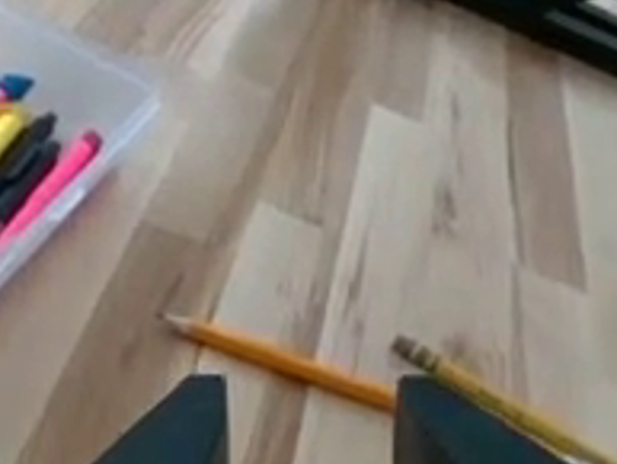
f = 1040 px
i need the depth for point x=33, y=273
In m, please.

0.389

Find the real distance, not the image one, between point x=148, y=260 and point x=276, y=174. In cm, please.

10.8

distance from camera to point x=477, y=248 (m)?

0.532

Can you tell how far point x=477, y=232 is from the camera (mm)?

544

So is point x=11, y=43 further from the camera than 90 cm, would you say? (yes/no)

No.

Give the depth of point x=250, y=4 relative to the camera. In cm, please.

64.7

